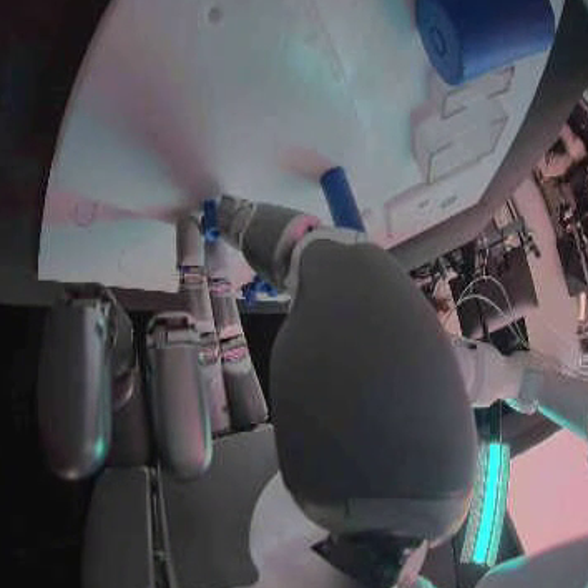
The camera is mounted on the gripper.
Input: Quick one: depth of the board seen at 211,67?
Output: I'd say 2.4in.
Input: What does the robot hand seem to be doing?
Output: Handling a small blue part
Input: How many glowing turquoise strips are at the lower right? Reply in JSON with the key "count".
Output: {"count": 1}
Input: Determine whether the small peg seen at 343,198 is located at a distance greater than 3in from the camera.
Output: yes
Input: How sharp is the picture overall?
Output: Slightly blurry and grainy
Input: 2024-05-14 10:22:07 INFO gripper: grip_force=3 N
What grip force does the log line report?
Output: The log line reports a grip force of 3 N.
